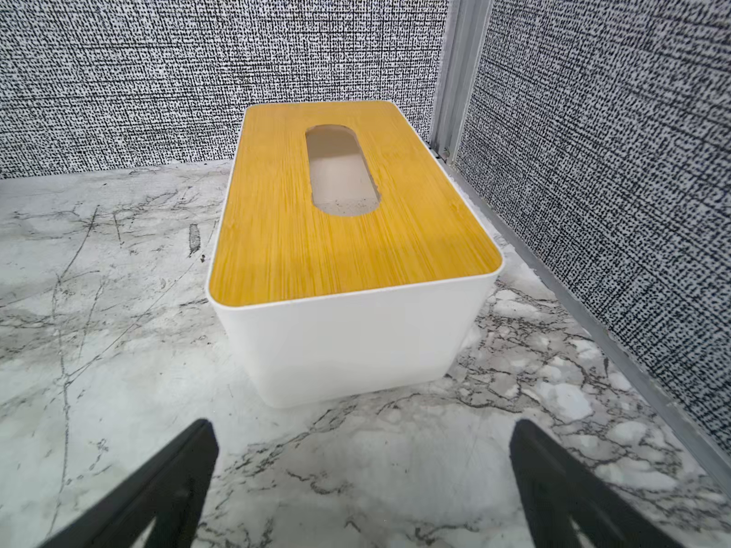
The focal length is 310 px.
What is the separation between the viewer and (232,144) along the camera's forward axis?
0.407m

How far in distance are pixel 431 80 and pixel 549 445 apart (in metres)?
0.464

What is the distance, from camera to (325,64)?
38.0 cm

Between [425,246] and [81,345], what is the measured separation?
237mm

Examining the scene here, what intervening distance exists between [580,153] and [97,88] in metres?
0.509

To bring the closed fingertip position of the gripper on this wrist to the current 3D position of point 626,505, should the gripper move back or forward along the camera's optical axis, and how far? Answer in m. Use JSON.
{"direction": "back", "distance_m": 0.033}

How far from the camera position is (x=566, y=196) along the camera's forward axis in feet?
1.032

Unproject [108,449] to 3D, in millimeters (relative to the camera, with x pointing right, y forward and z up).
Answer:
(-140, 168, -89)

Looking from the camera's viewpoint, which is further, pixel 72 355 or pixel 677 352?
pixel 677 352

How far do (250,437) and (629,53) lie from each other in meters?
0.382

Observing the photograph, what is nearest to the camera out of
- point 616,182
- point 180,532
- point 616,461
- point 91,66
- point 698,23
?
point 180,532

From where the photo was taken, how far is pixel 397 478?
0.165 m

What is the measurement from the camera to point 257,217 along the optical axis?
15.2 centimetres

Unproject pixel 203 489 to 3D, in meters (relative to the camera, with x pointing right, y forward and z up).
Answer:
(-0.047, 0.091, -0.059)

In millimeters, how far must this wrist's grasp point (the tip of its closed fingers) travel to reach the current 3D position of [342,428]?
93

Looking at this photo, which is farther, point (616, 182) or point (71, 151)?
point (71, 151)

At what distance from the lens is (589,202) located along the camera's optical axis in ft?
0.958

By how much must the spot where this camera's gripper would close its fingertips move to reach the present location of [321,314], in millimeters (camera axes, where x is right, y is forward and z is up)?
(-19, 34, 32)

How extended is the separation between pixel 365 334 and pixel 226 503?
106 millimetres

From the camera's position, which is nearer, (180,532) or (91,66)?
(180,532)

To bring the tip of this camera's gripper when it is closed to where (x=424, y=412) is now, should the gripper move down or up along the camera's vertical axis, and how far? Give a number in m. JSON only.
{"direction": "down", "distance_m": 0.030}

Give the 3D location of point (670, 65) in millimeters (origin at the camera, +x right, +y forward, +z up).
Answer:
(223, 220, 142)

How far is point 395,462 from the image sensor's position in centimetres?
17.0

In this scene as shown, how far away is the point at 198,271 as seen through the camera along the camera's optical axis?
0.847ft

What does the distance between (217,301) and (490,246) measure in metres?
0.122

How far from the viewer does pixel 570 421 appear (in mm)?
188

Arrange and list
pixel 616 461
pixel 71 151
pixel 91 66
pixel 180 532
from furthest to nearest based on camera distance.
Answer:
pixel 71 151
pixel 91 66
pixel 616 461
pixel 180 532
